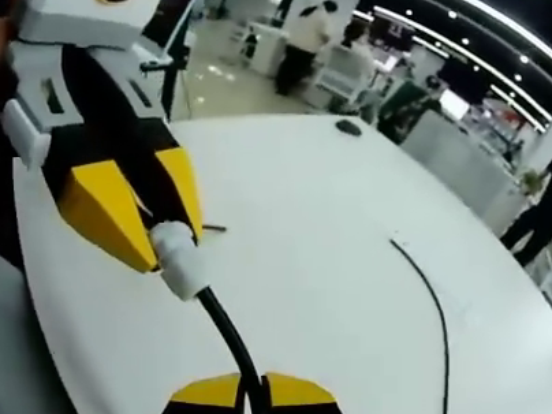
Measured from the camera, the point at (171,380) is two hundred thirty-two millimetres away.
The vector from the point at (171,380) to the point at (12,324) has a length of one hundred eighty-five millimetres.
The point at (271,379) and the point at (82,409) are two hundred twenty-six millimetres apart.
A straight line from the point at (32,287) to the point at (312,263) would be three hundred eighty-five millimetres long.
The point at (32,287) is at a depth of two hundred thirty-four millimetres.
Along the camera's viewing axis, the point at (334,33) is three thousand sixty-nine millimetres out.
